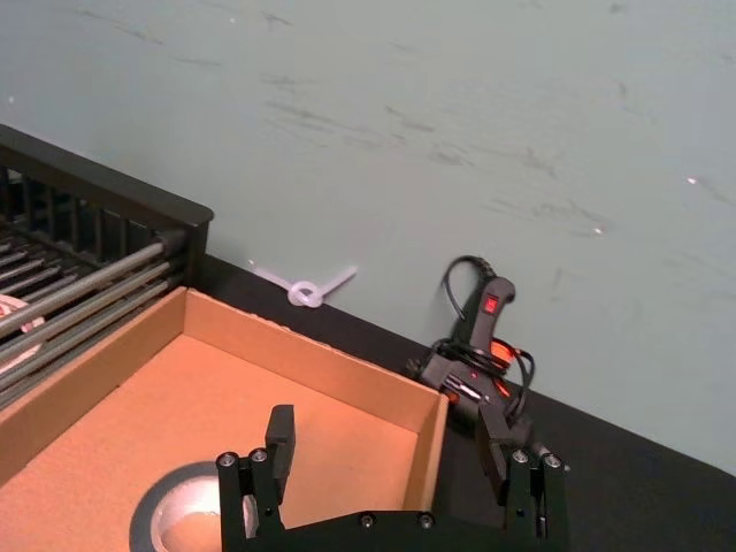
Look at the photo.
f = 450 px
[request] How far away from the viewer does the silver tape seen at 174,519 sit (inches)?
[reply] approximately 8.6 inches
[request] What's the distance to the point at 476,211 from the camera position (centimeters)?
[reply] approximately 33.6 centimeters
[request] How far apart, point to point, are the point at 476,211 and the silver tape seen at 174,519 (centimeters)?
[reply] approximately 27.0 centimeters
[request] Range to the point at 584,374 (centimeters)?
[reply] approximately 36.2 centimeters
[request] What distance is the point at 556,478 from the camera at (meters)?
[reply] approximately 0.147 meters
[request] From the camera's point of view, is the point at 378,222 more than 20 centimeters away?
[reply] yes
